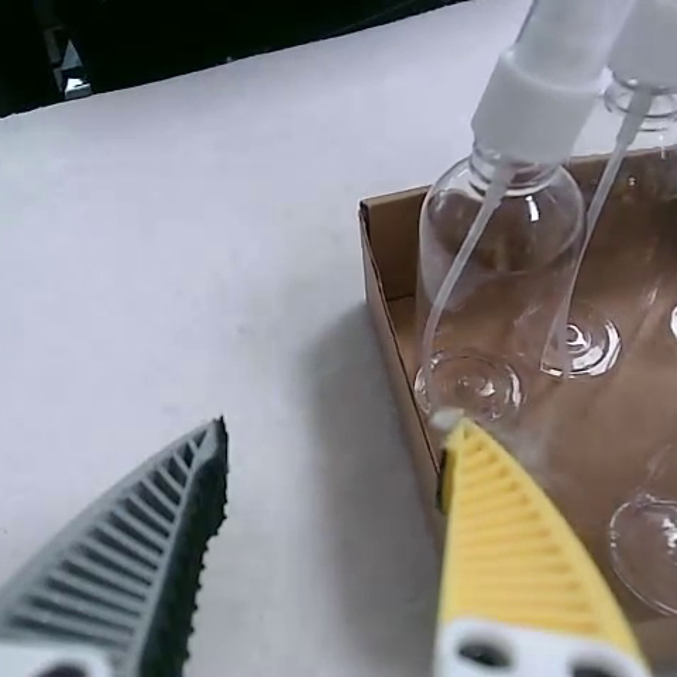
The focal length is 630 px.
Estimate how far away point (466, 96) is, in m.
0.355
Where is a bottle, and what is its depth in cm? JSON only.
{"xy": [502, 240], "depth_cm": 17.5}
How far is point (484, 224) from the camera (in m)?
0.171
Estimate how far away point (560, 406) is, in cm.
22.2
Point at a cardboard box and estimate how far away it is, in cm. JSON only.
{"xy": [389, 217], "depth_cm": 23.5}
